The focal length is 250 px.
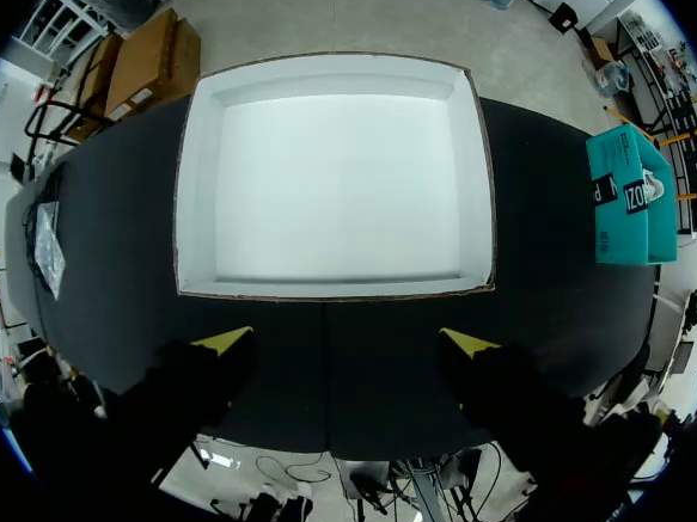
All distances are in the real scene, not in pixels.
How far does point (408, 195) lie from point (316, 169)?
0.14 meters

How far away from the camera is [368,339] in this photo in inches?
14.38

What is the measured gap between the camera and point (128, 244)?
13.77 inches

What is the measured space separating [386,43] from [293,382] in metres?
1.61

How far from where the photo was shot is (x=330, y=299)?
0.25m

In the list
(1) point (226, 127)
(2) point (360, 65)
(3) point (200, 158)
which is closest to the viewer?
(2) point (360, 65)

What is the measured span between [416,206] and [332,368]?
276 millimetres

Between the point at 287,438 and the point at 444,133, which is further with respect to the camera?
the point at 287,438

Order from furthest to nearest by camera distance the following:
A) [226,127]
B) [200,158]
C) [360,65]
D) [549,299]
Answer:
1. [549,299]
2. [226,127]
3. [200,158]
4. [360,65]

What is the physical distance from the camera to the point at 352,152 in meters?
0.34

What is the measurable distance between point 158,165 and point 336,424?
1.865ft

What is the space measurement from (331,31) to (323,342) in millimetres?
1602

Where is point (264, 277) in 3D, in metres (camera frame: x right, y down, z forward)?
(-0.122, 0.025, 0.355)

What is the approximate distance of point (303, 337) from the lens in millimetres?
364

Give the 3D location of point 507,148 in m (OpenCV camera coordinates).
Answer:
(0.279, -0.190, 0.342)

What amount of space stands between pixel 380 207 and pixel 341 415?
349mm

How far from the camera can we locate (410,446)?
387 mm

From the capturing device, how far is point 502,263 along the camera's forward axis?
14.10 inches

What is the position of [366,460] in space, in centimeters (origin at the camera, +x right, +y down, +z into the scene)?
(3.9, 40.5, 39.0)

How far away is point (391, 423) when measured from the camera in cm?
38.0

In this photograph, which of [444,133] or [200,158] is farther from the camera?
[444,133]

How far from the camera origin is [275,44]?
1.02m

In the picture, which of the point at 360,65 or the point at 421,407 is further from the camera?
the point at 421,407
